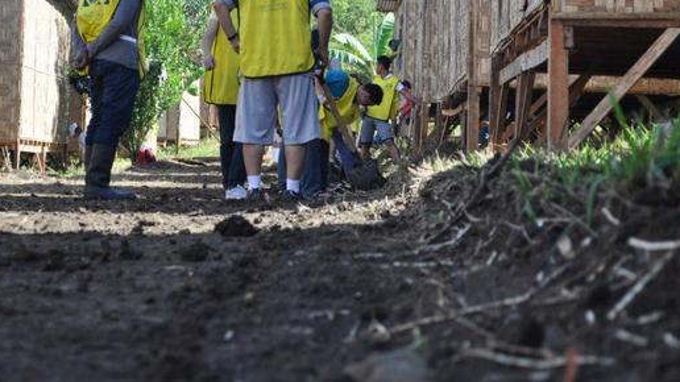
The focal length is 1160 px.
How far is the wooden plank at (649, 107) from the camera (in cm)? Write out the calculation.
Edges: (640, 94), (659, 120)
Actual size ≈ 32.3 cm
Size in the image = √((659 - 640)² + (120 - 94)²) = 32 px
Distance = focal length · actual size / size in the image = 1160 · 32.3 / 32 = 1170.9 cm
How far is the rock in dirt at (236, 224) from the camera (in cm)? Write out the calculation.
Edges: (213, 229), (259, 229)
Actual size ≈ 20.9 cm
Size in the image = 259 - 213 = 46 px
Distance = focal length · actual size / size in the image = 1160 · 20.9 / 46 = 527.0 cm
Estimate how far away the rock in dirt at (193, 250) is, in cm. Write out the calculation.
Edges: (180, 253), (210, 250)
Actual size ≈ 11.5 cm
Size in the image = √((210 - 180)² + (253 - 250)²) = 30 px
Distance = focal length · actual size / size in the image = 1160 · 11.5 / 30 = 444.7 cm
